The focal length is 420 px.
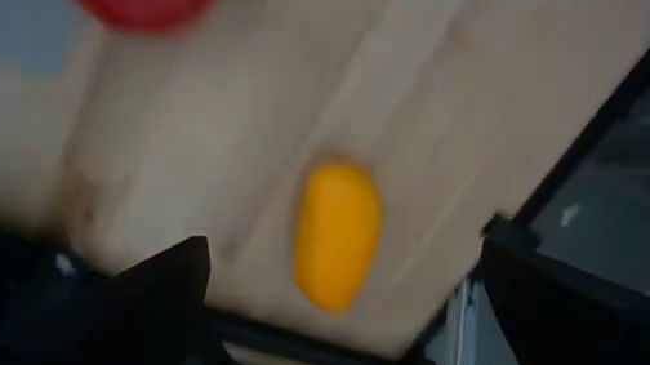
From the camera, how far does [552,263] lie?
0.09 meters

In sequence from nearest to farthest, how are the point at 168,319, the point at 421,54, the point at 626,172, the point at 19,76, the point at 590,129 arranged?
the point at 168,319 → the point at 19,76 → the point at 421,54 → the point at 590,129 → the point at 626,172

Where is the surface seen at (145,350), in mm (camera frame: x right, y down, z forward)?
(-32, 30, 72)

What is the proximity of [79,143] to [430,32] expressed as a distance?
247 mm

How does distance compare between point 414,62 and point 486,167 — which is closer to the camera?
point 414,62

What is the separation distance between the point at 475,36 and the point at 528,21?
4.1 cm

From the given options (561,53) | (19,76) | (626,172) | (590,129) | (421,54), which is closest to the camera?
(19,76)

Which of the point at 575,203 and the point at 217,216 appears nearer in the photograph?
the point at 217,216

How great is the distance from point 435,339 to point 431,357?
17 mm

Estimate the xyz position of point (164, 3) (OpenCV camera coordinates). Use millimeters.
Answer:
(-72, -81, 185)

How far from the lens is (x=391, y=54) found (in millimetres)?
289

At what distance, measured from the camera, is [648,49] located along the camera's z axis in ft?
1.09

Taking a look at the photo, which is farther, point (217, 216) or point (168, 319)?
point (217, 216)

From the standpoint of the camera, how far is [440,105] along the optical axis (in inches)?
12.37

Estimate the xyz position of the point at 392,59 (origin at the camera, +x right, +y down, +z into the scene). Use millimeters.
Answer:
(47, -85, 291)

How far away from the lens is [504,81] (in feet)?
1.04

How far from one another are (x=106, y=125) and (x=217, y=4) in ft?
0.35

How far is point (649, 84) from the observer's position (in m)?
0.34

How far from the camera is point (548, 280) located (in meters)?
0.08

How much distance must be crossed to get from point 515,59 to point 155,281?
1.019 feet

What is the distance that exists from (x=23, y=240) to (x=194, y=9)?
8.15 inches

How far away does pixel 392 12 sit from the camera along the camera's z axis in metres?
0.28

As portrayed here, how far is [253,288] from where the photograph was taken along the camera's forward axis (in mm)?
350
